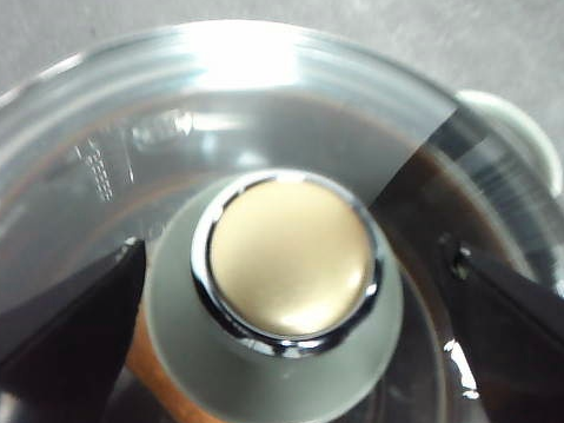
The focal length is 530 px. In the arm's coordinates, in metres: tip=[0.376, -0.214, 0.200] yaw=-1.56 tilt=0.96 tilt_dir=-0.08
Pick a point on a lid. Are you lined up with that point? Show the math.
Lid: pixel (86, 158)
Spot straight below the gripper: (292, 255)
Gap right in the picture ≈ -0.073 m
Gap up in the picture ≈ 0.063 m
Picture right, in the arm's axes = (cos(yaw), sin(yaw)) = (cos(-1.56), sin(-1.56)) = (0.011, -1.000)
Picture up, in the arm's axes = (-sin(yaw), cos(yaw)) = (1.000, 0.011)
Move = gap right × picture right + gap up × picture up = -0.073 × (0.011, -1.000) + 0.063 × (1.000, 0.011) = (0.062, 0.074) m
New position = tip + move = (0.376, -0.214) + (0.062, 0.074) = (0.438, -0.140) m
Length of the move = √(0.062² + 0.074²) = 0.097 m
Lined up (within 0.02 m)? 0.097 ≥ 0.02, so no
